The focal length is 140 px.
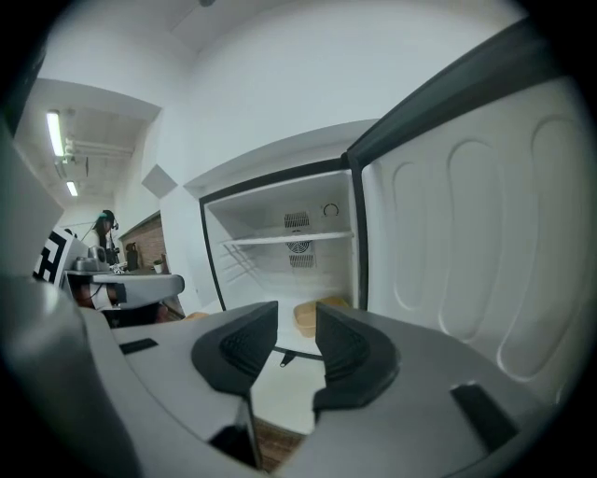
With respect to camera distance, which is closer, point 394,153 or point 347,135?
point 394,153

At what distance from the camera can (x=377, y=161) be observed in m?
0.130

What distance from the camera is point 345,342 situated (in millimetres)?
73

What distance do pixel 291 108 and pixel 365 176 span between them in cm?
56.8

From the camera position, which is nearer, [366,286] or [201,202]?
[366,286]

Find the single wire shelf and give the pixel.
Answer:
(288, 239)

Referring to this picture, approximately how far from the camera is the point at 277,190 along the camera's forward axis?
0.301 m

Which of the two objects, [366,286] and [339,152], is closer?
[366,286]

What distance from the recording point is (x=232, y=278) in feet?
1.373

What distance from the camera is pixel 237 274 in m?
0.438

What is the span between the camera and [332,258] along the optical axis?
46.6 cm

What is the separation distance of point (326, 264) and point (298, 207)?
22.0 centimetres

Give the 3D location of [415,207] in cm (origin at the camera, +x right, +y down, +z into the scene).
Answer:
(10.3, -2.5, 10.1)

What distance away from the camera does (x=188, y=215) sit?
2.713 feet

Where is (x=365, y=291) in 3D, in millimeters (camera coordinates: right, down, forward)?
(97, 80, 183)

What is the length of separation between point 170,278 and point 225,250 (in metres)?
0.276

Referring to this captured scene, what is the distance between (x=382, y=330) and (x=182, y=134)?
4.386 ft

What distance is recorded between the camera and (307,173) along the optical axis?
0.241 metres
